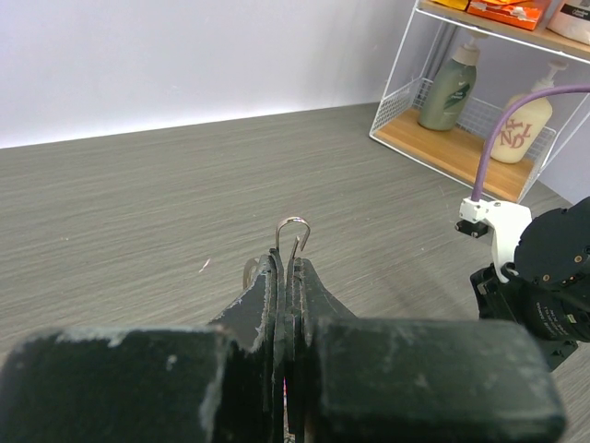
Q1. What distance is pixel (450,187) from the camera at in mm? Format: JSON
A1. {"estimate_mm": 656}

Q2. How far is pixel (17,148) from me, looking through this camera in mm? Format: JSON
A2. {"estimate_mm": 550}

Q3. what is the distance from camera to pixel (88,191) minus the distance to pixel (352,326)
(Unit: mm) Format: JSON
A3. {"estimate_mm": 470}

Q4. Guess how far pixel (123,40) is from the lens. (Unit: mm) Format: JSON
A4. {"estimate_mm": 554}

Q5. Tell me the distance from the viewpoint to pixel (561,102). (Unit: mm) Format: JSON
A5. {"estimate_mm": 692}

Q6. At what distance from the camera does pixel (514,58) appear in mm? Format: JSON
A6. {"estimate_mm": 713}

Q7. Give the 3D distance separating pixel (123,40) and pixel (450,187). (Unit: mm) Format: JSON
A7. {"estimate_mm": 599}

